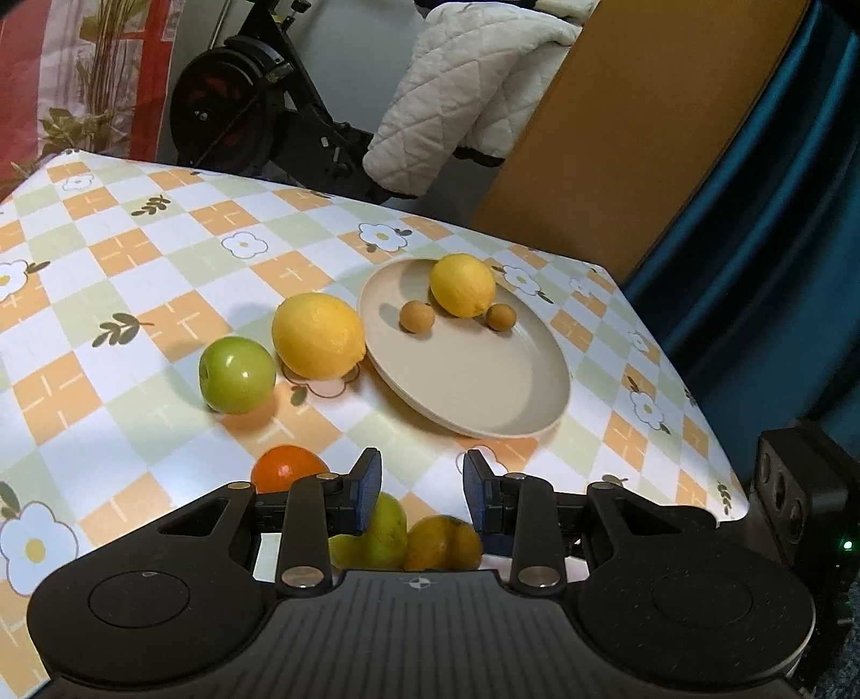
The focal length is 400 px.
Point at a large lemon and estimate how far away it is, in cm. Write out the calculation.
Pixel: (317, 333)
Opposite edges: (272, 336), (364, 336)
Apparent size = 364 - 272 = 92 px
True size ≈ 5.8 cm
Depth = focal length × true size / apparent size = 400 × 5.8 / 92 = 25.2 cm
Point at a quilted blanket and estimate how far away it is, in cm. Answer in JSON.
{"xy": [485, 62], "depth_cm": 59.6}
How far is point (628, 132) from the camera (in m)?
0.514
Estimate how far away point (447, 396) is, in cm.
30.3
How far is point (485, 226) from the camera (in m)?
0.706
